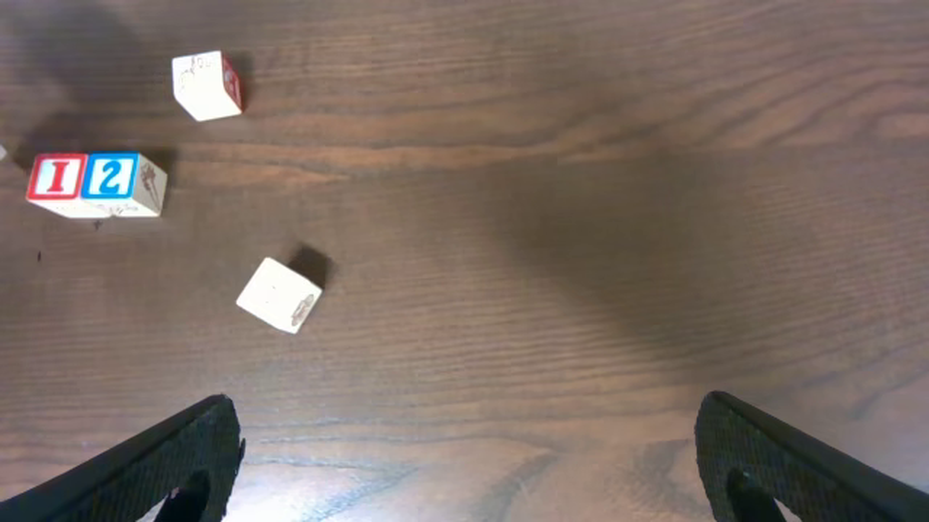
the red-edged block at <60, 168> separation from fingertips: 306mm.
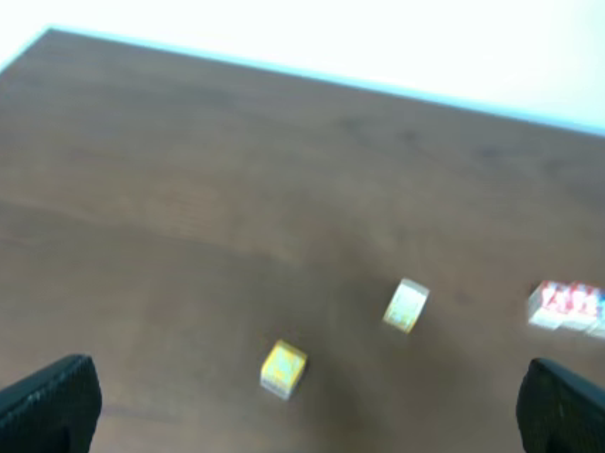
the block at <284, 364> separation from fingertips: 324mm.
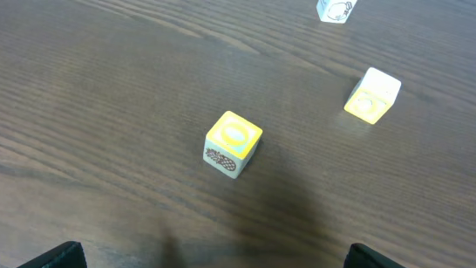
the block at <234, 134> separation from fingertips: 109mm.
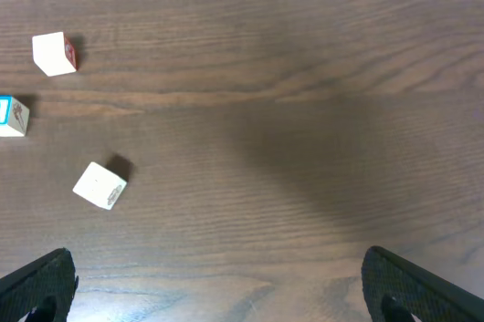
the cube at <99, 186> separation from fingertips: 191mm.
